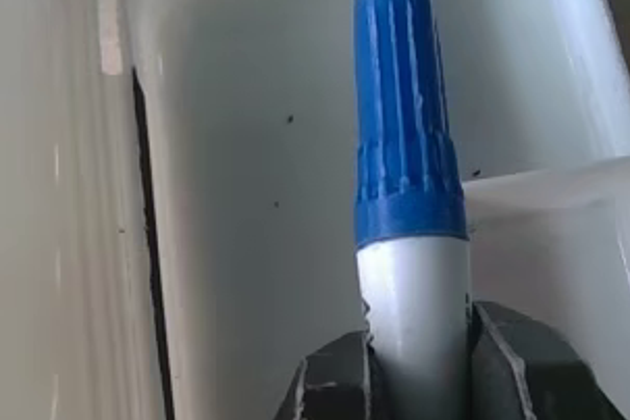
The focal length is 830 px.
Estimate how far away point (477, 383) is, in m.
0.088
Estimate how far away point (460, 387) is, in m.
0.090
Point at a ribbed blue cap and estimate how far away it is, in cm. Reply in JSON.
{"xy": [410, 121], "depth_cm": 9.9}
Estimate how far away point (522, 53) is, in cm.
14.7
